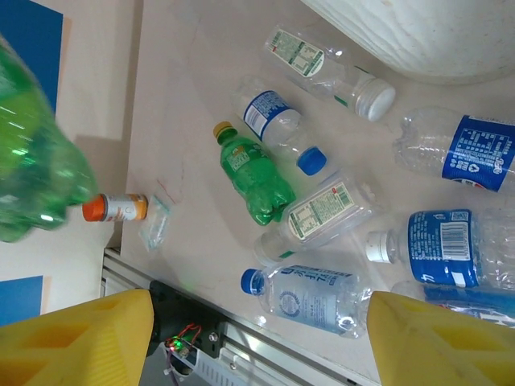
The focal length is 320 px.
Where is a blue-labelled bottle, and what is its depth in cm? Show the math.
Position in the image: (324, 299)
Opposite edges: (300, 322), (309, 267)
Span in the image = sqrt((309 - 300)**2 + (322 - 267)**2) = 56 px
True span ~ 5.9 cm
Distance = focal length * true span / span in the image = 320 * 5.9 / 56 = 33.7 cm
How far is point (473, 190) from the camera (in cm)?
28.6
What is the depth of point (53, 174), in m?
0.163
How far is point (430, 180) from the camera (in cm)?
31.0
